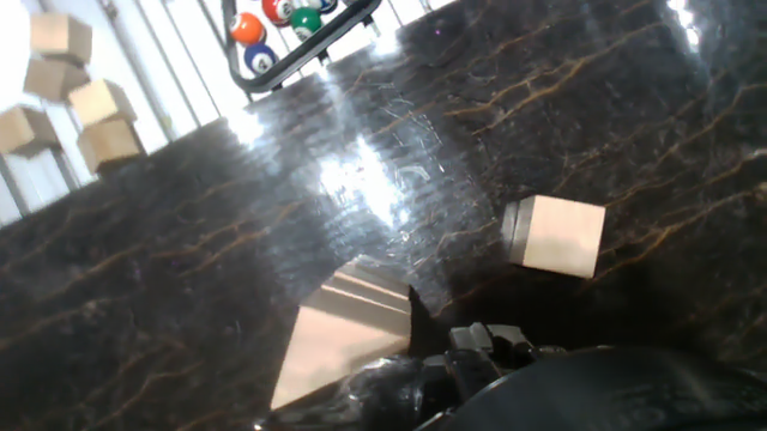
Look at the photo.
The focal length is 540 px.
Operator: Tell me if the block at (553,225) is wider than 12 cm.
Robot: No
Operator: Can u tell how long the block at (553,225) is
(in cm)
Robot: 7.6 cm
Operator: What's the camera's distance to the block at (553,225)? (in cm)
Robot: 37.8 cm
